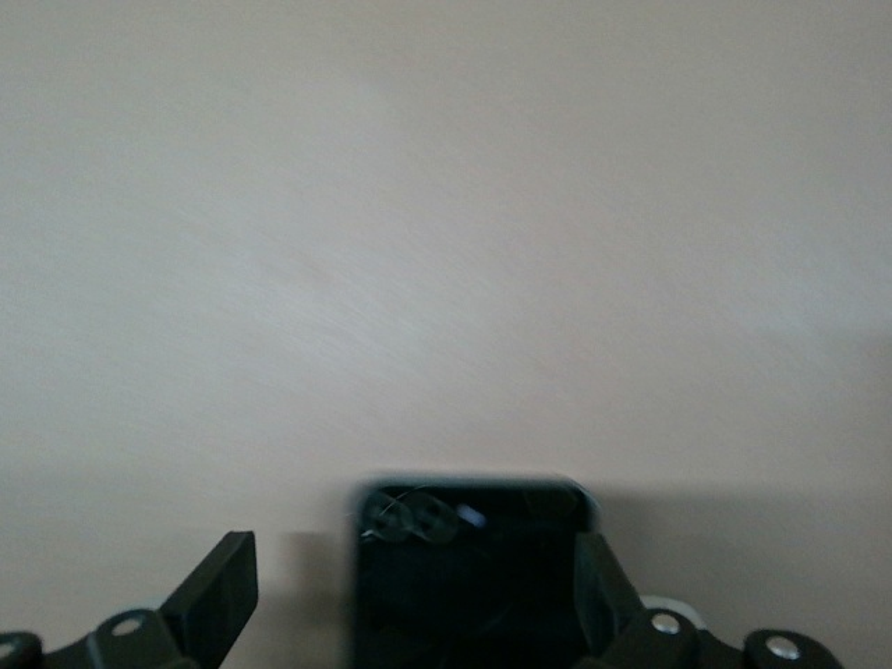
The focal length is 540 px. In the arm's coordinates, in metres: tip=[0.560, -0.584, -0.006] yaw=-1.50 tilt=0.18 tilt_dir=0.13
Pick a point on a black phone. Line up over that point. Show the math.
Black phone: pixel (463, 577)
Going straight down, the gripper lands at: (416, 544)
Gap right in the image ≈ 0.014 m
Gap up in the image ≈ -0.009 m
Image right, in the arm's axes = (cos(yaw), sin(yaw)) = (cos(-1.50), sin(-1.50)) = (0.071, -0.997)
Image up, in the arm's axes = (-sin(yaw), cos(yaw)) = (0.997, 0.071)
Move = gap right × image right + gap up × image up = 0.014 × (0.071, -0.997) + (-0.009) × (0.997, 0.071) = (-0.008, -0.015) m
Target = tip + move = (0.560, -0.584) + (-0.008, -0.015) = (0.552, -0.599) m
Length of the move = √((-0.008)² + (-0.015)²) = 0.017 m
Lined up to begin with (within 0.02 m)? 0.017 < 0.02, so yes
